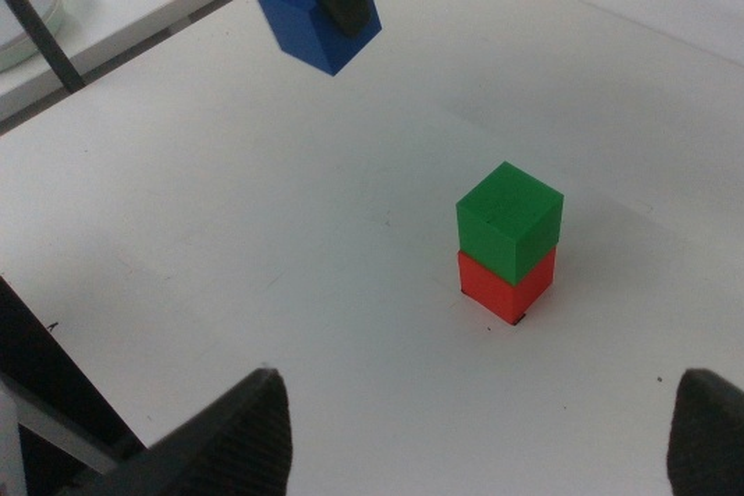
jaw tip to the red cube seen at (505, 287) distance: 314 mm
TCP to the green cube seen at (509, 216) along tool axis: 274 mm
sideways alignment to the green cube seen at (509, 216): Right by 31 mm
